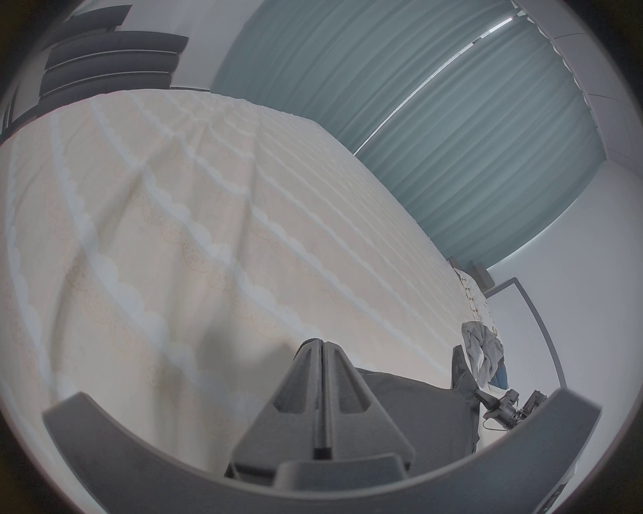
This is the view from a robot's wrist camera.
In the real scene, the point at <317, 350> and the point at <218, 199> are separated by 6.8 in, point to point.
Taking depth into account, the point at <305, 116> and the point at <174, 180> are 58.2 in apart.
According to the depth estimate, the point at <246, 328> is 4.7 in from the camera.
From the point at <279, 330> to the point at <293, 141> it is 18.7 in.
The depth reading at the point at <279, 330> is 5.3 in.
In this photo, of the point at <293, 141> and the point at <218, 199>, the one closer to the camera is the point at <218, 199>.
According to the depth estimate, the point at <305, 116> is 45.8 in from the camera.
